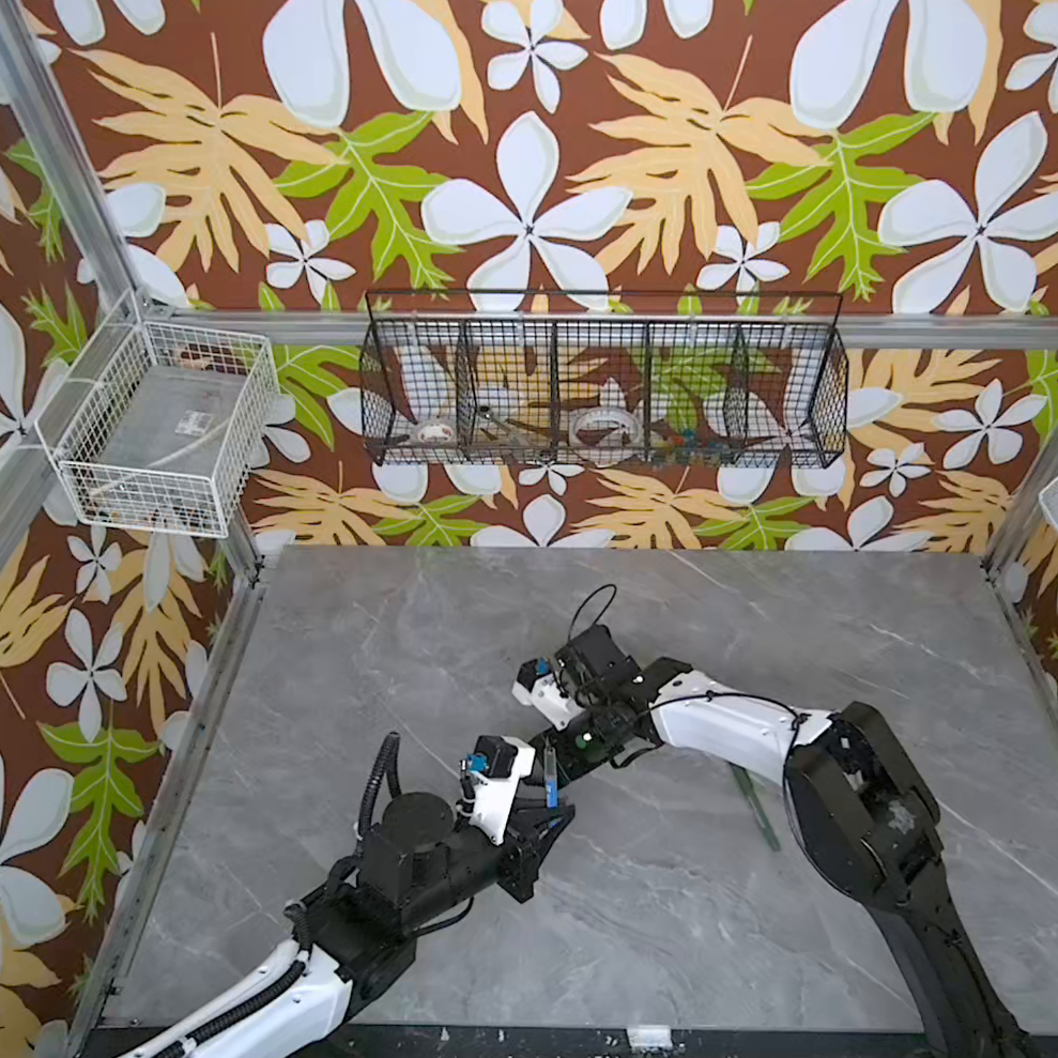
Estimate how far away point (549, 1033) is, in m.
0.831
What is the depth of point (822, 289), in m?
0.927
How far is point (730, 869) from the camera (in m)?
0.918
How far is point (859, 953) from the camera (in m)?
0.857
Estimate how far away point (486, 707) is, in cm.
106.2
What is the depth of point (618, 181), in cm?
83.6
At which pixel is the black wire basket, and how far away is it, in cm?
(663, 382), 99.5 cm
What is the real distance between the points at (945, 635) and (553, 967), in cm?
73.6
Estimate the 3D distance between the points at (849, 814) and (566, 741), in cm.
38.0
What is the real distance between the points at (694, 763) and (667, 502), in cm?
40.7
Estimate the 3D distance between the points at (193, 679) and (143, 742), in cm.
15.8
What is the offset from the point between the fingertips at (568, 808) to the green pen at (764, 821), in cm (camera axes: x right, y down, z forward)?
23.4, 5.0, 15.8
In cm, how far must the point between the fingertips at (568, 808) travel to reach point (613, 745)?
10.3
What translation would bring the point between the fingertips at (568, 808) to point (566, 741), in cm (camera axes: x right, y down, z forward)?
-0.4, -5.3, 10.5
